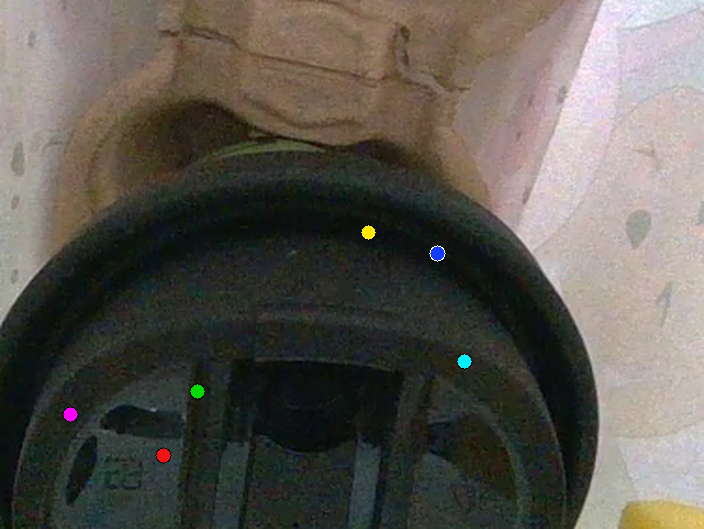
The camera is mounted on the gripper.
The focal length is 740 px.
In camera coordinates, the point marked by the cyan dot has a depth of 9 centimeters.
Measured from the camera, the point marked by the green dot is 8 centimeters away.
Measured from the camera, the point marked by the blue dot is 10 centimeters away.
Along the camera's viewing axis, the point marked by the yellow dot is 10 centimeters out.
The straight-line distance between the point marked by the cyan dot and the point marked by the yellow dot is 2 centimeters.
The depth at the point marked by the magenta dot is 8 centimeters.
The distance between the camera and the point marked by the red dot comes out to 9 centimeters.
